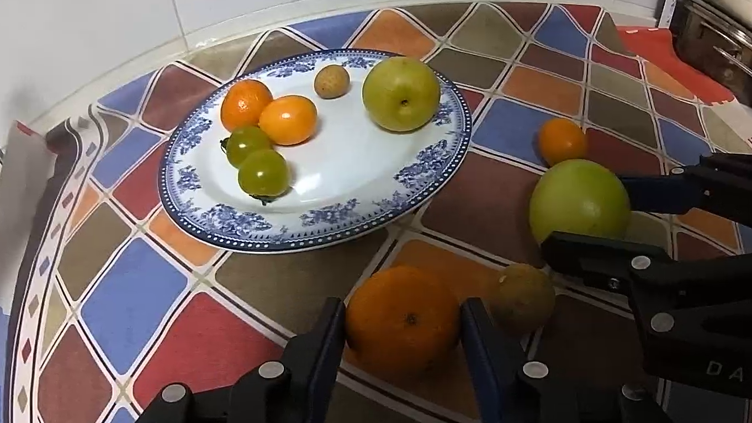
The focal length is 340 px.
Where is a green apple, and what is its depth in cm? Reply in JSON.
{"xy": [401, 90], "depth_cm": 18.8}
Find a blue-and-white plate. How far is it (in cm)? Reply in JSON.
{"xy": [358, 175], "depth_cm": 19.2}
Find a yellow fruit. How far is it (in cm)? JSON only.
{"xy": [521, 302], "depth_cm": 12.1}
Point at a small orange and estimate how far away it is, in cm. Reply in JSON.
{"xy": [288, 120], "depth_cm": 19.5}
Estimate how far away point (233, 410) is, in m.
0.061
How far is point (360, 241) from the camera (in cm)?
16.6
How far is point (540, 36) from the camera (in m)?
0.337
